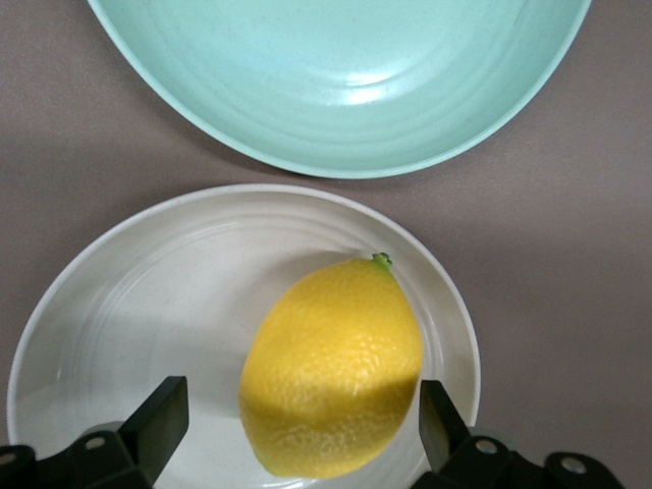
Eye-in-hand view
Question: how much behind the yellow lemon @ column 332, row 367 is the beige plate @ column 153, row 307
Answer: That's about 4.2 cm.

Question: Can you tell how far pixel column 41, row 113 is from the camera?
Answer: I'd say 15.5 cm.

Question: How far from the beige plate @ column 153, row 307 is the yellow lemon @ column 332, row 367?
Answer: ~9.0 cm

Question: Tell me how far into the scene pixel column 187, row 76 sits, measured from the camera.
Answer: The camera is 14.7 cm from pixel column 187, row 76.

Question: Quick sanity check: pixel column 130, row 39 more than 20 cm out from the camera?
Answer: No

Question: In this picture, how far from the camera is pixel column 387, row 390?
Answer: I'd estimate 13.6 cm.

